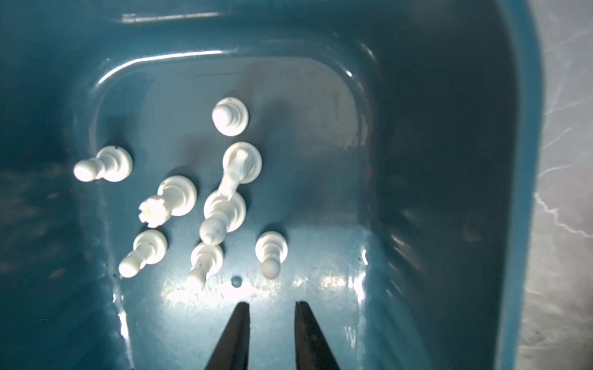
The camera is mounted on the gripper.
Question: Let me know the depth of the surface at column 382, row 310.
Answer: It's roughly 13.1 centimetres from the lens.

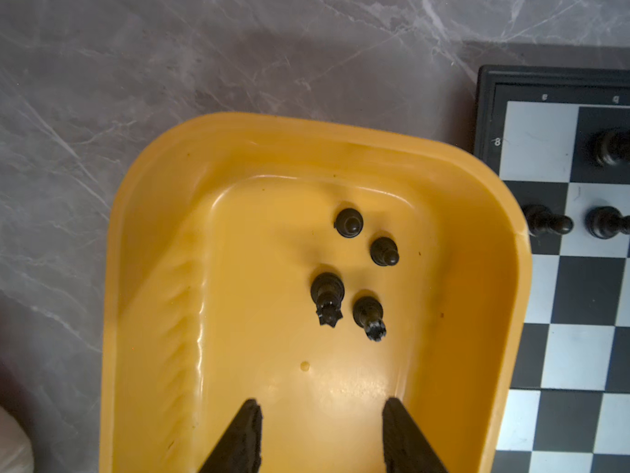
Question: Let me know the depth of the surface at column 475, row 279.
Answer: It's roughly 14.2 centimetres from the lens.

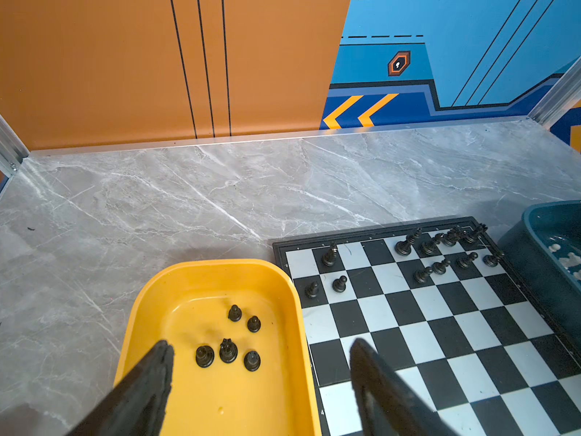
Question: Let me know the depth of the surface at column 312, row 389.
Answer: It's roughly 20.7 centimetres from the lens.

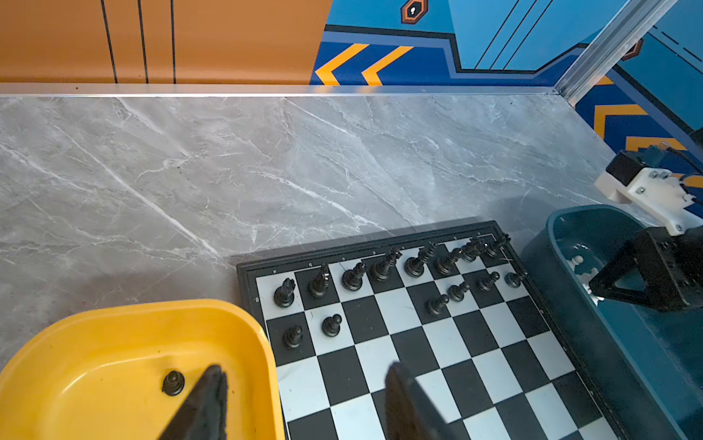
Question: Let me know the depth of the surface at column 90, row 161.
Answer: It's roughly 34.3 centimetres from the lens.

